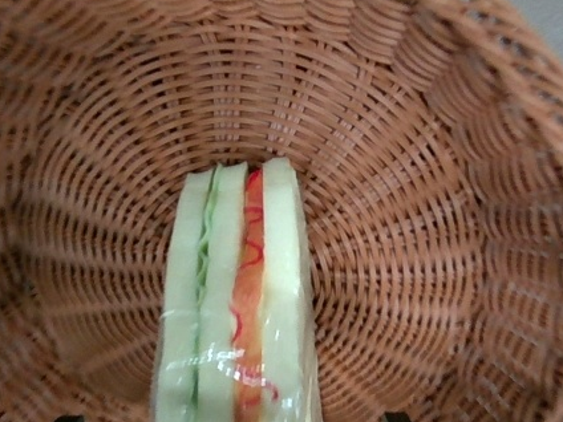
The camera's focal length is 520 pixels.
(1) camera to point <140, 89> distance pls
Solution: The depth is 22.2 centimetres.
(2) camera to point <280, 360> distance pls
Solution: The depth is 17.0 centimetres.
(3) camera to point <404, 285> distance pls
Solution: The depth is 22.7 centimetres.
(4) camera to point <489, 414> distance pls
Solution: The depth is 21.9 centimetres.
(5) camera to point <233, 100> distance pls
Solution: The depth is 21.6 centimetres.
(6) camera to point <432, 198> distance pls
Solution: The depth is 21.7 centimetres.
